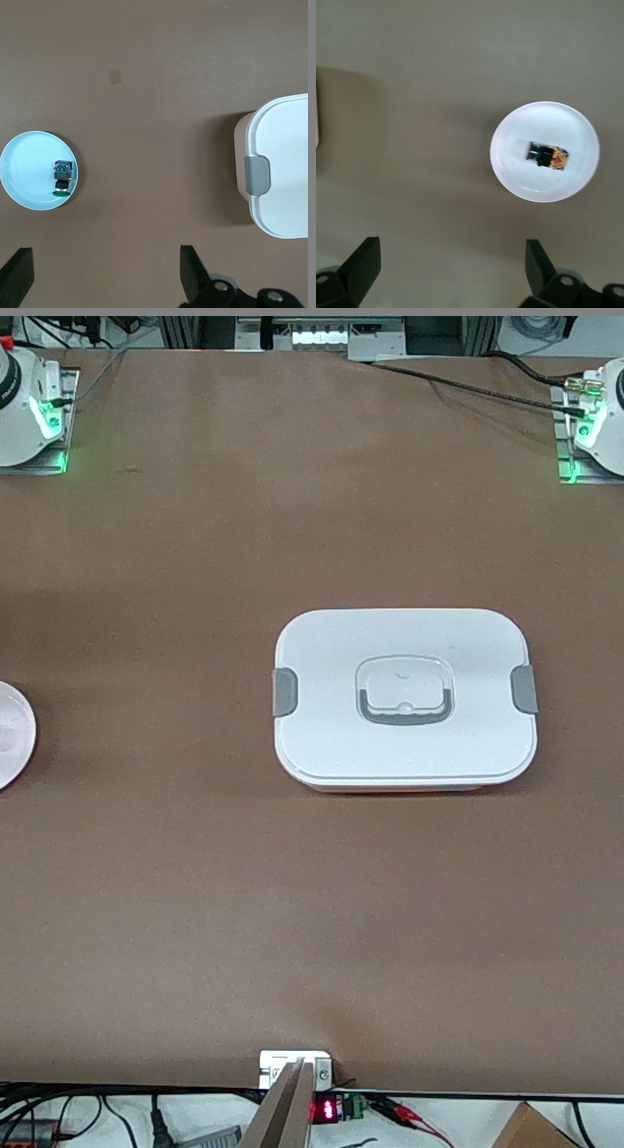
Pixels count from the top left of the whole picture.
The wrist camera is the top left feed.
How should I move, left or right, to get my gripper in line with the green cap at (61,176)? Left
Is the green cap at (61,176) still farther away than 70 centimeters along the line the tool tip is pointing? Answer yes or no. No
